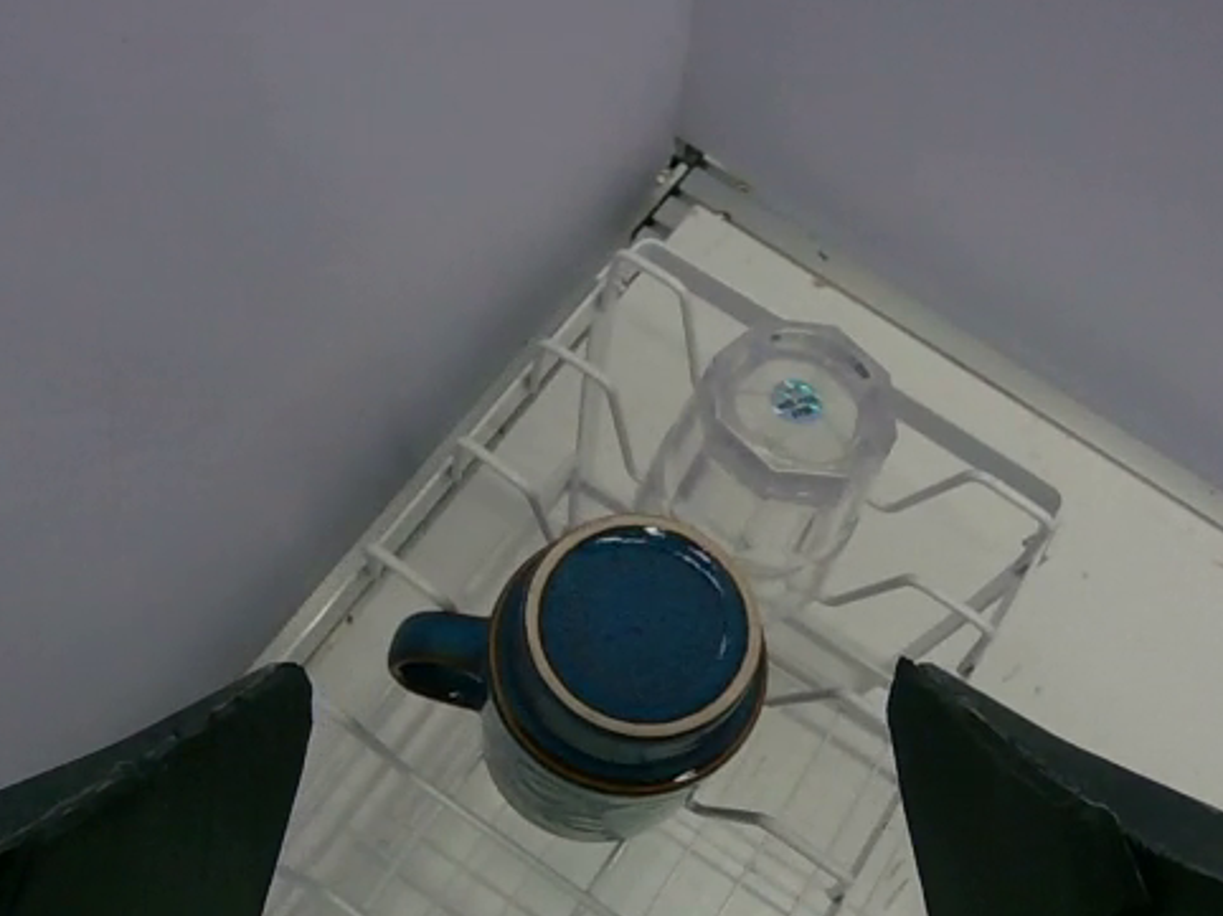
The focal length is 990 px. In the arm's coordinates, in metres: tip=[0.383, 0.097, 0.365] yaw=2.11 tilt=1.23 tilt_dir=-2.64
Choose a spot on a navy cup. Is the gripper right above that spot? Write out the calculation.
Navy cup: at (630, 650)
Going straight down, the gripper lands at: (574, 801)
Gap right in the picture ≈ 0.011 m
Gap up in the picture ≈ 0.027 m
Picture right, in the arm's axes = (cos(yaw), sin(yaw)) = (cos(2.11), sin(2.11)) = (-0.513, 0.858)
Picture up, in the arm's axes = (-sin(yaw), cos(yaw)) = (-0.858, -0.513)
Move = gap right · picture right + gap up · picture up = 0.011 · (-0.513, 0.858) + 0.027 · (-0.858, -0.513) = (-0.029, -0.004) m
New position = tip + move = (0.383, 0.097) + (-0.029, -0.004) = (0.354, 0.093) m
Distance to move = √((-0.029)² + (-0.004)²) = 0.029 m
Lined up (within 0.02 m)? 0.029 ≥ 0.02, so no
